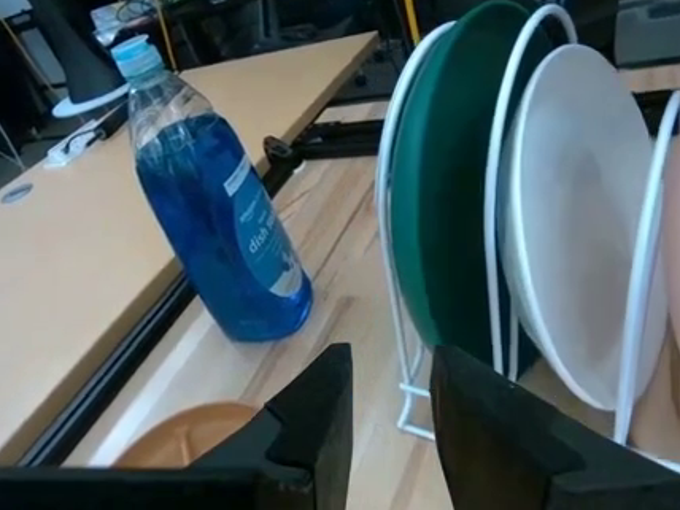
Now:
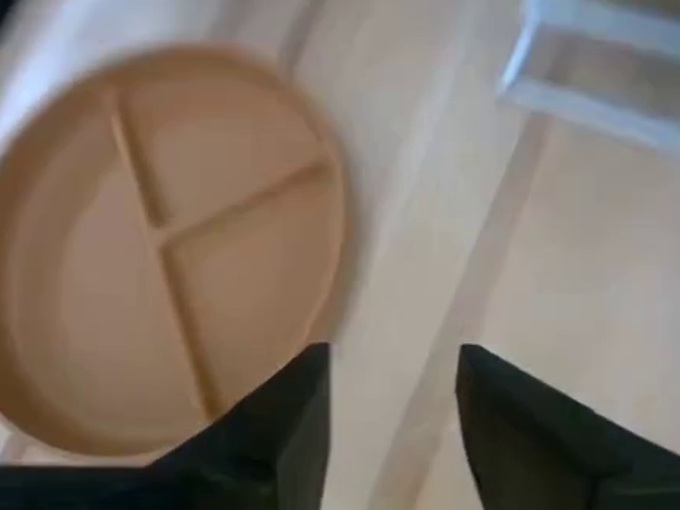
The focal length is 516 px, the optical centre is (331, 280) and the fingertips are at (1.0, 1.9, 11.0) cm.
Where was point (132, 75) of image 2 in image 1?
[196, 418]
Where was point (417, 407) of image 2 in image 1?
out of view
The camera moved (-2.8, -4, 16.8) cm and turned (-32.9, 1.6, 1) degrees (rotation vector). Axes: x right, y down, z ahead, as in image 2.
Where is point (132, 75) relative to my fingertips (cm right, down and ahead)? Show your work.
Same point in image 1: (196, 418)
Lens distortion: small
Corrected for the turn = (196, 418) rotated by (32.9, -1.6, -1) degrees = (178, 116)
Shift in x = 178 - 132 = 46 px
Pixels from centre = 178 - 331 = -153 px
Depth = (focal length * move right - pixels from centre * move ahead) / shift = (516 * (-2.8) - (-153) * 16.8) / 46 = (-1444.8 - (-2570.4)) / 46 = 1125.6 / 46 = 24.5 cm
Right of the camera ≈ -9.6 cm
Down from the camera ≈ -9.9 cm
Offset = (right, down, depth) - fingertips = (-9.6, -9.9, 24.5) - (1.0, 1.9, 11.0) = (-10.6, -11.8, 13.5) cm
Between the fingers? no
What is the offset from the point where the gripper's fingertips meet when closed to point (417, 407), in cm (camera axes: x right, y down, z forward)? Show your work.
Same point in image 1: out of view, so can't triangulate
Depth ≈ 19.8 cm
Right of the camera = (x - centre x) * depth / focal length = (417 - 331) * 19.8 / 516 = 3.3 cm
Down from the camera = (y - centre y) * depth / focal length = (407 - 280) * 19.8 / 516 = 4.9 cm
Offset = (right, down, depth) - fingertips = (3.3, 4.9, 19.8) - (1.0, 1.9, 11.0) = (2.3, 3.0, 8.8) cm
Between the fingers? no
